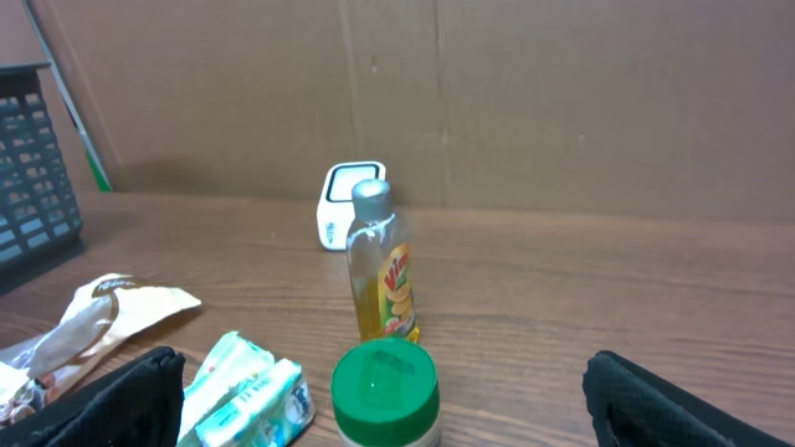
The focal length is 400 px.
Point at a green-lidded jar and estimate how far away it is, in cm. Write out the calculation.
Position in the image: (385, 384)
Edges: (331, 392), (439, 392)
Size in the image = 439 − 331 = 108 px
True size ≈ 6.3 cm
Depth = focal length × true size ÷ size in the image = 400 × 6.3 ÷ 108 = 23.3 cm
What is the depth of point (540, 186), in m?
0.603
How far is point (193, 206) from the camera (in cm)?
79.5
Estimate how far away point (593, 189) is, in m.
0.579
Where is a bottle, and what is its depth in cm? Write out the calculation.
Position in the image: (379, 266)
Edges: (349, 265), (409, 258)
Size in the image = √((409 − 349)² + (265 − 258)²) = 60 px
True size ≈ 4.9 cm
Depth = focal length × true size ÷ size in the image = 400 × 4.9 ÷ 60 = 32.7 cm
